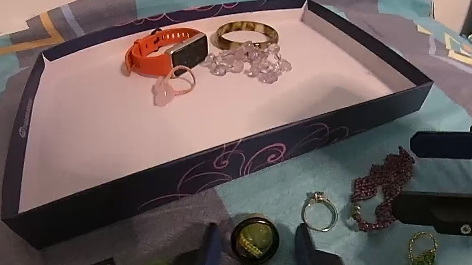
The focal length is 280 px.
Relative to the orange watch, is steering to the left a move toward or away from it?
Toward
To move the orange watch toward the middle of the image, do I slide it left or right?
Right
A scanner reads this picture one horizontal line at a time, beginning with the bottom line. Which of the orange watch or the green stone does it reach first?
The green stone
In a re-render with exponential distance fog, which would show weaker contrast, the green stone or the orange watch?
The orange watch
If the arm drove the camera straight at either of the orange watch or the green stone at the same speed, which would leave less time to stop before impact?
The green stone
